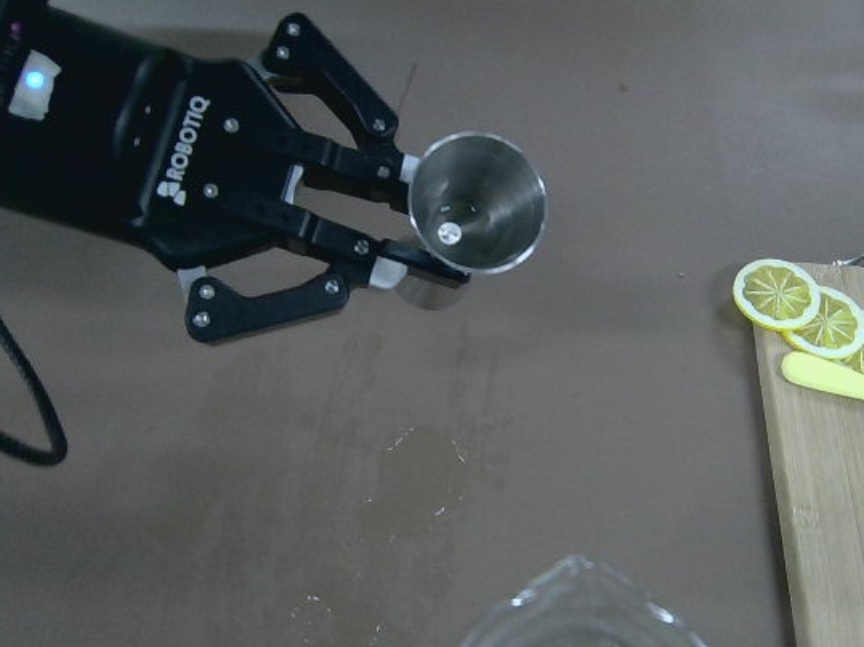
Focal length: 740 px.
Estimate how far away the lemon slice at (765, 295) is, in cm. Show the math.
Actual size: about 5.8 cm
Opposite edges: (733, 295), (818, 295)
Size in the image = 818 - 733 = 85 px
Distance = focal length * actual size / size in the image = 740 * 5.8 / 85 = 50.5 cm
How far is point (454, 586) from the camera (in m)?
0.434
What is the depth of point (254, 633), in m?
0.415
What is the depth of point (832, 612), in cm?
42.6
